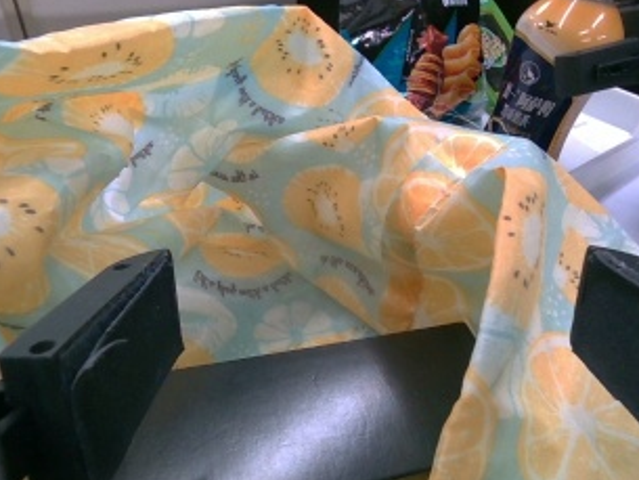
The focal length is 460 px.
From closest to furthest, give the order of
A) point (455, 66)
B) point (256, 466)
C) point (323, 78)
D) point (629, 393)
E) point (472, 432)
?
1. point (629, 393)
2. point (472, 432)
3. point (256, 466)
4. point (323, 78)
5. point (455, 66)

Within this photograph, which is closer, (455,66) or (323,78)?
(323,78)

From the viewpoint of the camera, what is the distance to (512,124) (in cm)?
28.1

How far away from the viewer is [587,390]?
0.415 feet

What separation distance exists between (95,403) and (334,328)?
0.558 ft

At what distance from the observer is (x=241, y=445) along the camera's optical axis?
13.2 centimetres

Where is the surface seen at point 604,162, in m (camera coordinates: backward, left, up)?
(-0.370, -0.238, 0.065)

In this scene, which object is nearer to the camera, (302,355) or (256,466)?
(256,466)

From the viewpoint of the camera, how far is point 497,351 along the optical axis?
4.33 inches

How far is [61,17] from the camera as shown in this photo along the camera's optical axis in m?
1.32

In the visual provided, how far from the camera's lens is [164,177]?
0.20m

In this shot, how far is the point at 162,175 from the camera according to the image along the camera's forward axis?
20.3cm

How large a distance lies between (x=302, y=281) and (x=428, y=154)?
11.4 cm

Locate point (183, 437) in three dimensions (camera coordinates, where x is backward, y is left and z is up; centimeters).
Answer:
(-13.2, 3.9, -5.7)

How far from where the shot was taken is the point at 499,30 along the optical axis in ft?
1.64

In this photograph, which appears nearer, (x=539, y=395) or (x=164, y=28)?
(x=539, y=395)

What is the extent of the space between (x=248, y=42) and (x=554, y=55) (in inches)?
6.84

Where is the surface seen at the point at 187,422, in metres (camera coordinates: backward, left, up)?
(-0.136, 0.039, -0.054)

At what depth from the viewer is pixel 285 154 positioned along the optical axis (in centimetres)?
19.0

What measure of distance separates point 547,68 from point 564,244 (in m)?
0.15

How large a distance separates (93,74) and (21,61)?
0.072ft

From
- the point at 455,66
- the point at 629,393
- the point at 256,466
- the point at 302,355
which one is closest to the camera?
the point at 629,393

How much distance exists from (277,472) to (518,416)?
0.221ft
